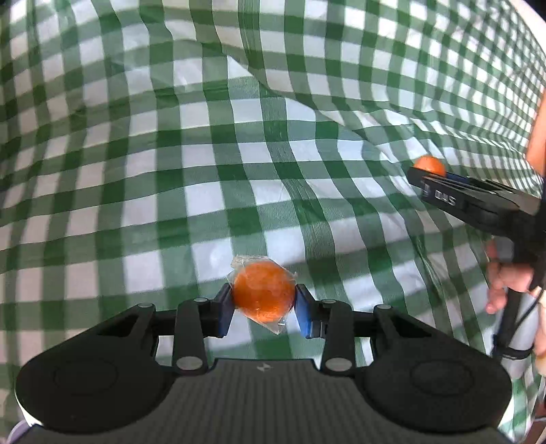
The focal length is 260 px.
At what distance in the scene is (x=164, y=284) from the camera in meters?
0.18

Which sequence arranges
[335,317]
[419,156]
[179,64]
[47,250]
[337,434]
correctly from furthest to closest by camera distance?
[419,156] → [179,64] → [47,250] → [335,317] → [337,434]

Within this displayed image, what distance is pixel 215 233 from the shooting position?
0.682 feet

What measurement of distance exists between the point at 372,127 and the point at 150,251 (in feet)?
1.01

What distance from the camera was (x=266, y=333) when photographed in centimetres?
18.1

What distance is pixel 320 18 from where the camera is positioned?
249 millimetres

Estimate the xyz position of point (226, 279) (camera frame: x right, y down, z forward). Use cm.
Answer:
(-3.1, 4.0, 19.5)

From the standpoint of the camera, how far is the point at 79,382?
0.135 feet

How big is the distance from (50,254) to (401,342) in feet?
0.86

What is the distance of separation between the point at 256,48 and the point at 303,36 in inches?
2.87

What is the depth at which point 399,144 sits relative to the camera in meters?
0.31

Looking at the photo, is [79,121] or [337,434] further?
[79,121]

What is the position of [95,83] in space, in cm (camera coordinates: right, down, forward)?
(-20.5, -17.3, 21.7)

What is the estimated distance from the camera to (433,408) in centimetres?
3.6

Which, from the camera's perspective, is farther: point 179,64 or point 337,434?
point 179,64

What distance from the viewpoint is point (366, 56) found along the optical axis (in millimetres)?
296

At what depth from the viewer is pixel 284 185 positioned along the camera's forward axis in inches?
9.54

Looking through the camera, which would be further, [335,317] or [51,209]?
[51,209]

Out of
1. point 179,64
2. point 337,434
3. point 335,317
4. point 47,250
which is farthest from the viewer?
point 179,64

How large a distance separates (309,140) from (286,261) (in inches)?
6.14

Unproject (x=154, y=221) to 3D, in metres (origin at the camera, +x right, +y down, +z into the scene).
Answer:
(-0.096, -0.006, 0.205)

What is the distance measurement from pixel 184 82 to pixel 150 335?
26.1cm

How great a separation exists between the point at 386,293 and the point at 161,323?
0.20 m
